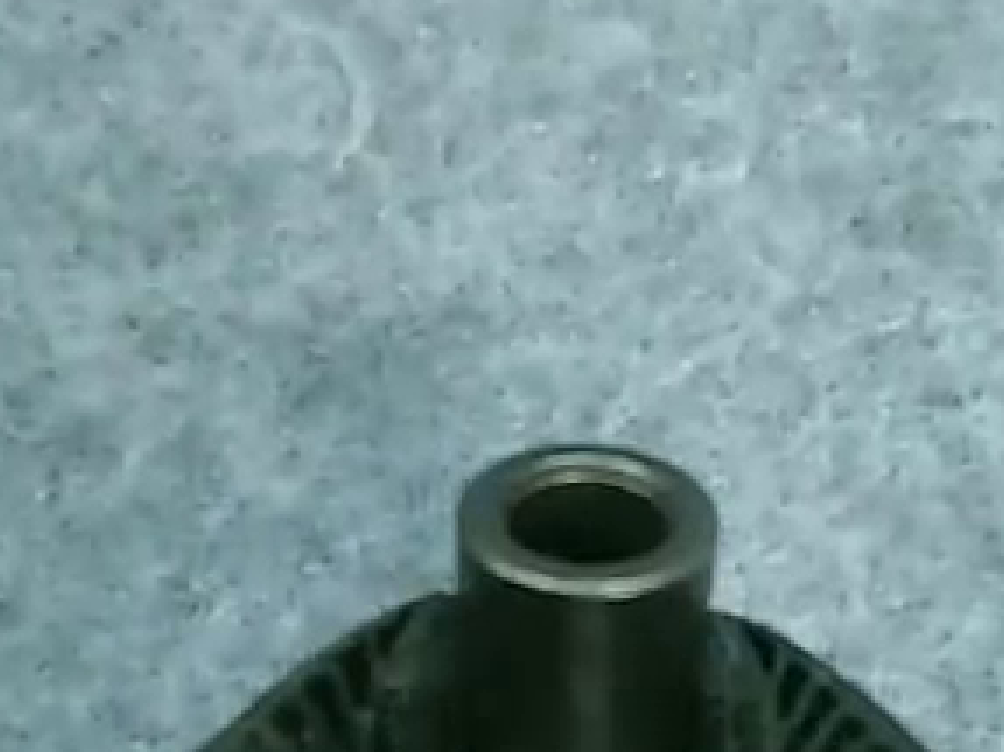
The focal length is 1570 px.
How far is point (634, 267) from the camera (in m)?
0.156
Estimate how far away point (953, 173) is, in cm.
15.3
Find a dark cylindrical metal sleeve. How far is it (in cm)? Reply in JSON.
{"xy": [589, 543], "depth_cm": 12.0}
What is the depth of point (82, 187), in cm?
16.1
